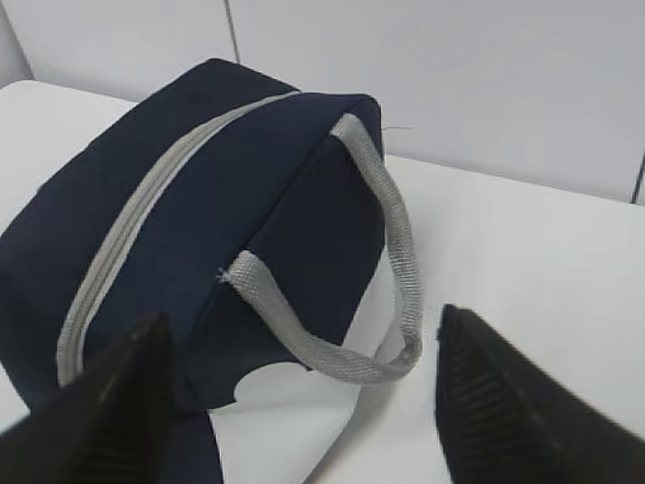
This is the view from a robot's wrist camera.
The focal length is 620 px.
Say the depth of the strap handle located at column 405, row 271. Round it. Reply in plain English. From the viewpoint of this photo, the strap handle located at column 405, row 271 is 14 inches away.
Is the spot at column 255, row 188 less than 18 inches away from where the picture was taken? yep
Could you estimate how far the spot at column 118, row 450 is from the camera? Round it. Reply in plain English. The estimated depth of the spot at column 118, row 450 from the camera is 3 inches.
